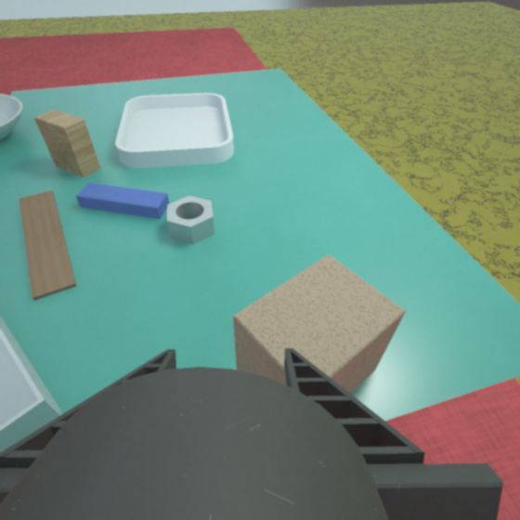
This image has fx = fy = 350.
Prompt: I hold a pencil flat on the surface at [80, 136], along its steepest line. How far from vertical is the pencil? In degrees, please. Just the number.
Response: 0

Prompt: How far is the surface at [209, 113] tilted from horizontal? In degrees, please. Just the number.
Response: 0

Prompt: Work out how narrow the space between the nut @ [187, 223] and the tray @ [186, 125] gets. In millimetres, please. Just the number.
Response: 89

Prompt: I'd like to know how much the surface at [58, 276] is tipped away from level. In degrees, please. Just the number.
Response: 0

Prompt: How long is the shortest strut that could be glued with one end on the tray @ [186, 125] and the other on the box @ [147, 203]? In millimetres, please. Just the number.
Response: 55

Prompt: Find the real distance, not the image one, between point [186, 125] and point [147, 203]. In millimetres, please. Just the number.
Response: 184

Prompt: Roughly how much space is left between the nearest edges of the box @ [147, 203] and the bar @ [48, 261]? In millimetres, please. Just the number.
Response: 20

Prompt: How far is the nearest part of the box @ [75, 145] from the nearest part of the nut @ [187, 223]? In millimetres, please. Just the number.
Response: 127

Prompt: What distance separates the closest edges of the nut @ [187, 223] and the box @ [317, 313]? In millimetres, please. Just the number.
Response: 120

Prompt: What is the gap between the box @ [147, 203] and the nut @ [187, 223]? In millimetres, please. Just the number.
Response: 12

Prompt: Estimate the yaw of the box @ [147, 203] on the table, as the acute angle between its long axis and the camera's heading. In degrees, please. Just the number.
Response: 79

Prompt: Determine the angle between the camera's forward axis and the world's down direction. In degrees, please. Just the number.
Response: 45

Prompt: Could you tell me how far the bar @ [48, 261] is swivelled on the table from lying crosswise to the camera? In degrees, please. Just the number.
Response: 61

